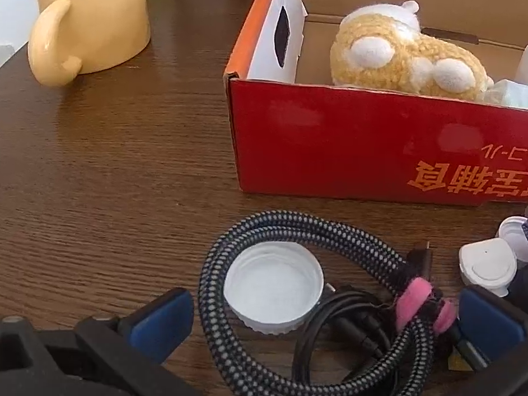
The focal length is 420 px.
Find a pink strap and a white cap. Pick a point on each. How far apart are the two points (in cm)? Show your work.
Pink strap: at (417, 290), depth: about 14.5 cm
White cap: at (274, 283), depth: about 16.2 cm
Offset across the image: about 5.3 cm
Depth offset = 16.2 - 14.5 = 1.7 cm
Straight-line distance = sqrt(offset across the image^2 + depth offset^2) = sqrt(5.3^2 + 1.7^2) = 5.6 cm
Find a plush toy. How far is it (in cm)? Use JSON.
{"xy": [380, 50], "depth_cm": 23.4}
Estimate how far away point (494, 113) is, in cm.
17.0
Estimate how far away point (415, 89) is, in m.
0.24
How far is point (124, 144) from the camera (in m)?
0.24
